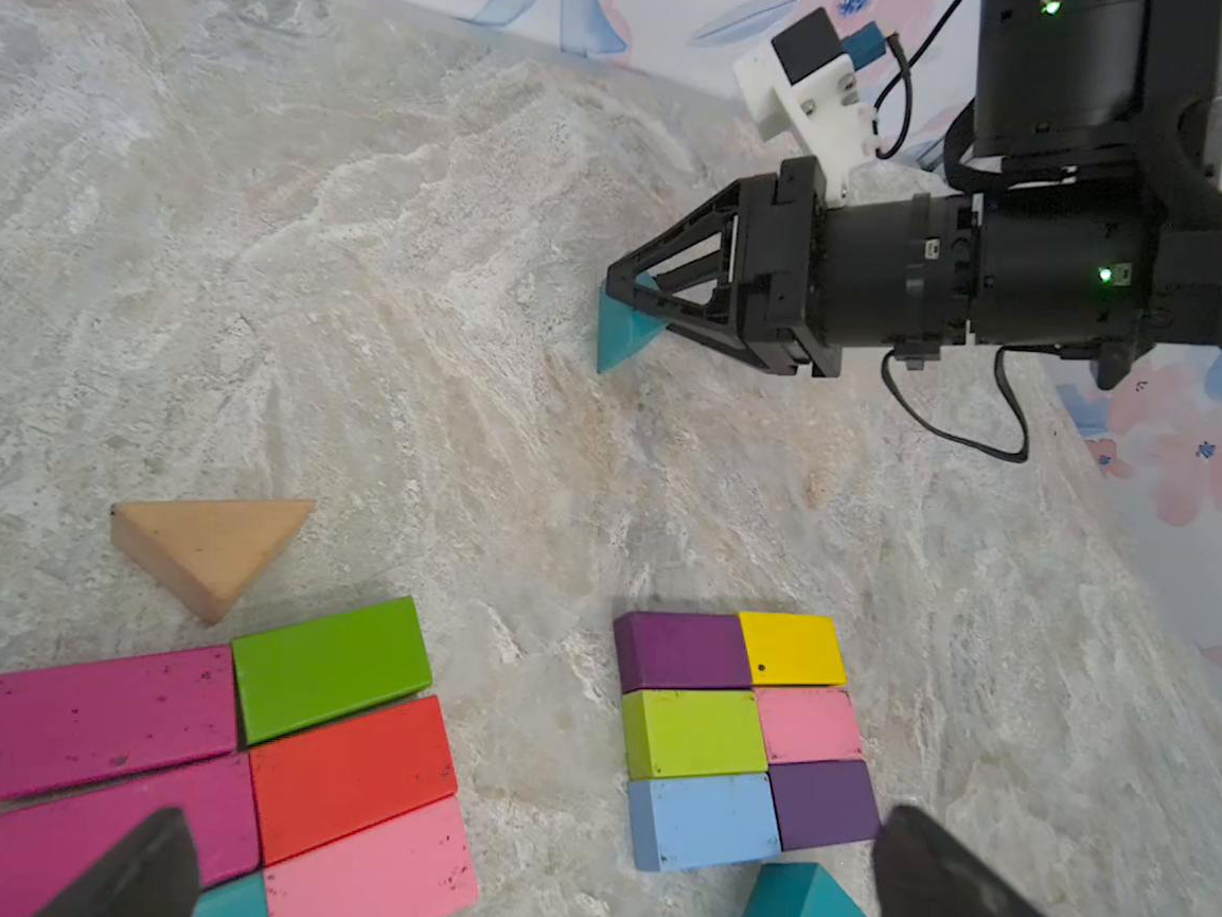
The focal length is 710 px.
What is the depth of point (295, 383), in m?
0.278
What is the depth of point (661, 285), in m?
0.354
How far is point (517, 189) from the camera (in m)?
0.387
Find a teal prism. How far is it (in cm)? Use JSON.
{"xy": [621, 341], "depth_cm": 35.8}
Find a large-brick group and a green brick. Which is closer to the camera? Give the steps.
Large-brick group: pixel (112, 718), depth ~ 19.4 cm
Green brick: pixel (330, 670), depth ~ 22.5 cm
Compare the depths: 19.4 < 22.5
Answer: large-brick group
